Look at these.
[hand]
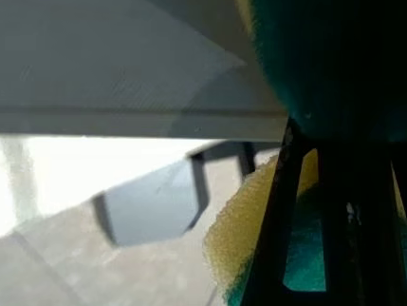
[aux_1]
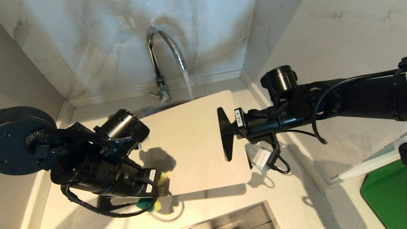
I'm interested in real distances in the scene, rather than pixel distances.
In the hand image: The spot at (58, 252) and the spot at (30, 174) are 1.23 m apart.
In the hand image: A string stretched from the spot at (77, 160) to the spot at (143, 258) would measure 1.24 m.
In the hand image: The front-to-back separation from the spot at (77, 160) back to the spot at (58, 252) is 1.18 m.
